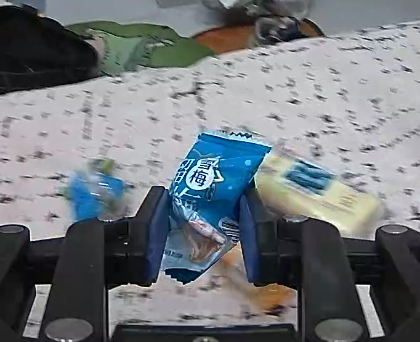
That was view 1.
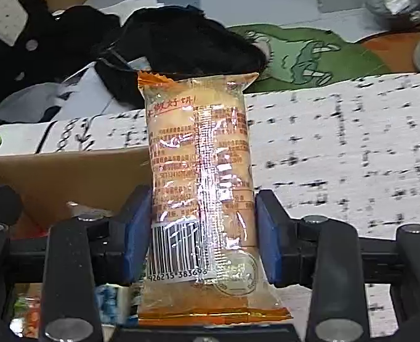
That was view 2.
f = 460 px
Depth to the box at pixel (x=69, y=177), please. around 31 centimeters
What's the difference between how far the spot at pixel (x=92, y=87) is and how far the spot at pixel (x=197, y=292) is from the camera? around 96 centimeters
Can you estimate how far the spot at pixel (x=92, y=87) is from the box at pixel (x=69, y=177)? around 81 centimeters
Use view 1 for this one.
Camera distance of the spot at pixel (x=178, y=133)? around 37 centimeters
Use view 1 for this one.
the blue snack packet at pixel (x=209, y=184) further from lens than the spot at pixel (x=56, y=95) no
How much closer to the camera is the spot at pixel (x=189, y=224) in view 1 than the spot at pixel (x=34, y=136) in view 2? 35 centimeters
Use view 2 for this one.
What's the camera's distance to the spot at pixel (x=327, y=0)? around 128 centimeters
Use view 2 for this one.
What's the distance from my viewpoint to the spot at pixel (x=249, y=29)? around 134 centimeters
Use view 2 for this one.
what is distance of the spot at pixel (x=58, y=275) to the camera around 7 centimeters
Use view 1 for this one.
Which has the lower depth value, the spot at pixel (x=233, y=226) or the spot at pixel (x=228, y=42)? the spot at pixel (x=233, y=226)
